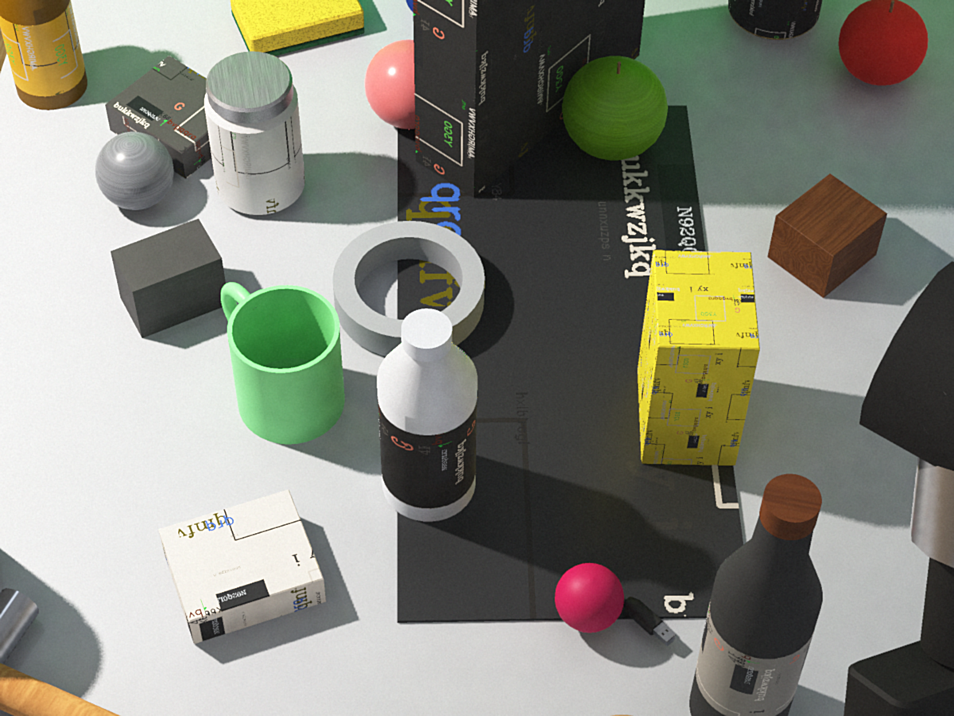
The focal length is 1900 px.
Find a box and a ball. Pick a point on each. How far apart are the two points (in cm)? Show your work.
Box: pixel (242, 566), depth ≈ 118.3 cm
Ball: pixel (589, 597), depth ≈ 115.7 cm
Gap in the image plane ≈ 21.5 cm
Depth gap = 118.3 - 115.7 = 2.6 cm
Total distance = sqrt(gap in the image plane^2 + depth gap^2) = sqrt(21.5^2 + 2.6^2) = 21.7 cm
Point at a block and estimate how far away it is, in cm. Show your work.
Position in the image: (826, 235)
Edge pixels: (795, 276), (857, 192)
Span in the image = sqrt((857 - 795)^2 + (276 - 192)^2) = 104 px
Actual span ≈ 7.4 cm
Depth = focal length * actual span / span in the image = 1900 * 7.4 / 104 = 135.2 cm
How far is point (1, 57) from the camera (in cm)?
256.7
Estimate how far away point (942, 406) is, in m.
0.782
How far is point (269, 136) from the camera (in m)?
1.332
